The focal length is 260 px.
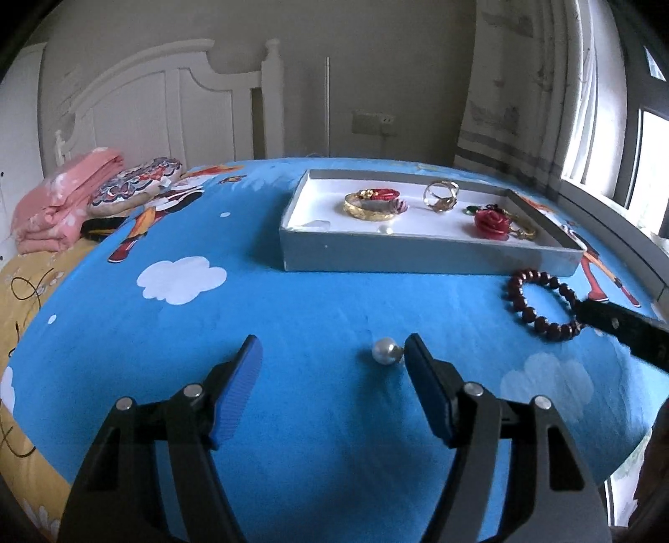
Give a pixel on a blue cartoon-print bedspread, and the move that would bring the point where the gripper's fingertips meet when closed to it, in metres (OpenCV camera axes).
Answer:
[293,301], offset (-0.025, -0.018, 0.032)

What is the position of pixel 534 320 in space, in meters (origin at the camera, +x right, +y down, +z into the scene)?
(0.140, 0.032, 0.137)

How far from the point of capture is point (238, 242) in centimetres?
22.3

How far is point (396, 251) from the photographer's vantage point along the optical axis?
173 millimetres

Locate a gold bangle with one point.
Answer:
(370, 207)

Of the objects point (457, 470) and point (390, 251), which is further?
point (390, 251)

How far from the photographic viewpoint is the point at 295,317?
151 mm

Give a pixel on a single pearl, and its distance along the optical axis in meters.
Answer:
(386, 352), 0.120 meters

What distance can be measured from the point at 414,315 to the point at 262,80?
3.205ft

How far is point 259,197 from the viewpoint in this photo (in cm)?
31.6

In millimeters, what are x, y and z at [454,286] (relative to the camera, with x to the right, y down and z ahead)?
(89, 8, 175)

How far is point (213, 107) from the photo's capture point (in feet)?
2.569

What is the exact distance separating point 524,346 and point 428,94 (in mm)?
1022

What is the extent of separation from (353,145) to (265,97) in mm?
393

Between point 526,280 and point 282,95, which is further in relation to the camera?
point 282,95

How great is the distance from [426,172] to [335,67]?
2.195 feet

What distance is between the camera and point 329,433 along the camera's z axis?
0.095 metres

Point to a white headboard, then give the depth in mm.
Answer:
(167,105), 744 mm

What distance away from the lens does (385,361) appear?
0.121 m

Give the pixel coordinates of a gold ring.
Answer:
(440, 195)

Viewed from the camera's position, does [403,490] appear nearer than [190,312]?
Yes

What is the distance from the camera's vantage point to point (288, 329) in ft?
0.472
